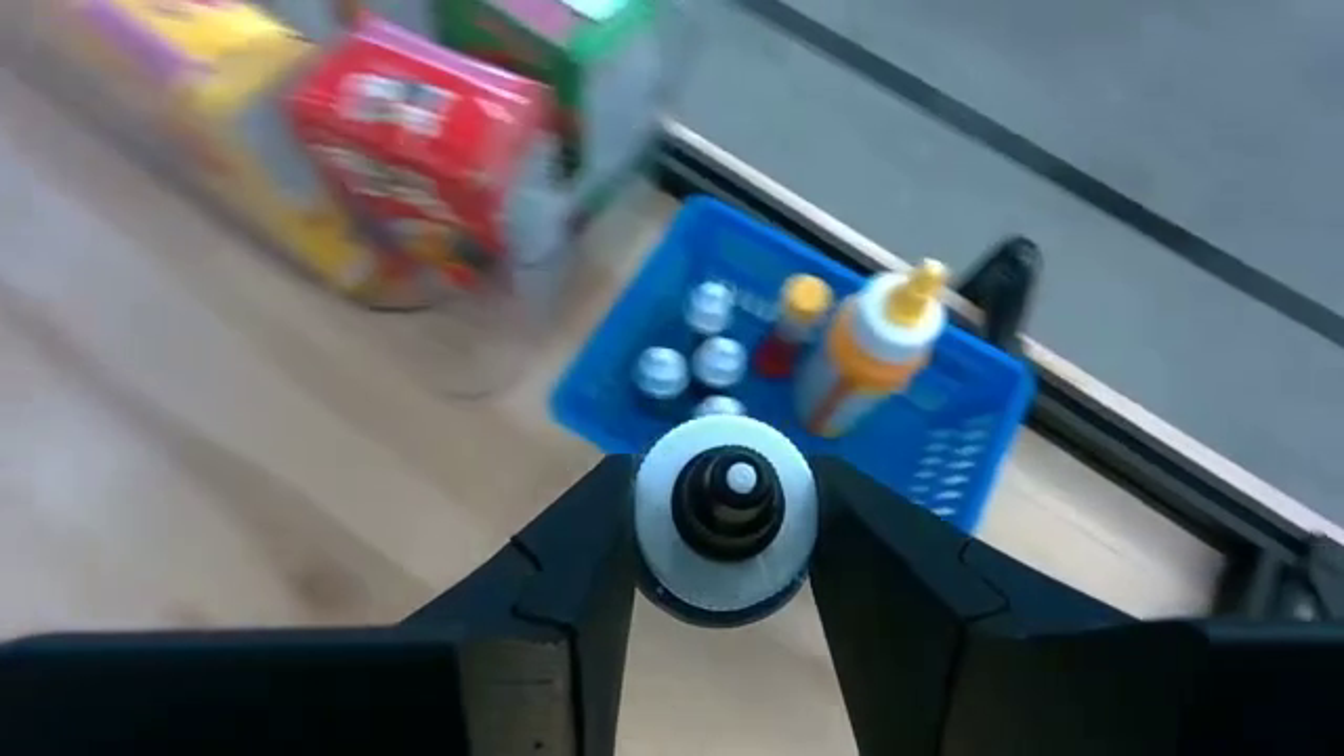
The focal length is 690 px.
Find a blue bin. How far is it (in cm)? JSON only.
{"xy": [956, 454], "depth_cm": 28.1}
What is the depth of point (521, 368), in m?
0.314
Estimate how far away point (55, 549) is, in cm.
27.0
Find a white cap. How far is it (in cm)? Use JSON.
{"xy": [782, 565], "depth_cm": 9.3}
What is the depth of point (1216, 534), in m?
0.298
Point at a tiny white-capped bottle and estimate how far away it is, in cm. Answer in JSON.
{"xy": [723, 515], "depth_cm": 9.2}
